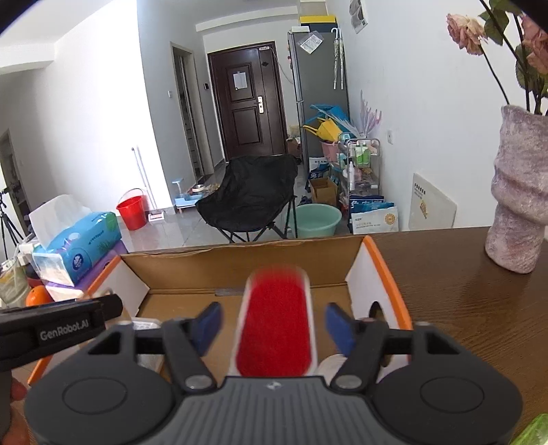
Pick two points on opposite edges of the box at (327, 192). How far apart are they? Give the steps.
Actual size: about 20.6 cm
Opposite edges: (311, 192), (337, 192)
Size in the image = 337 - 311 = 26 px
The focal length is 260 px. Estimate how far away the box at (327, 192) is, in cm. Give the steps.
Depth = focal length * actual size / size in the image = 260 * 20.6 / 26 = 206.0 cm
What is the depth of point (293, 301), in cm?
12.7
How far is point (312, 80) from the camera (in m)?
2.21
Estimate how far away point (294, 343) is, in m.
0.11
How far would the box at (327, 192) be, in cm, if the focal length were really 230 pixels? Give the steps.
Depth = focal length * actual size / size in the image = 230 * 20.6 / 26 = 182.2 cm
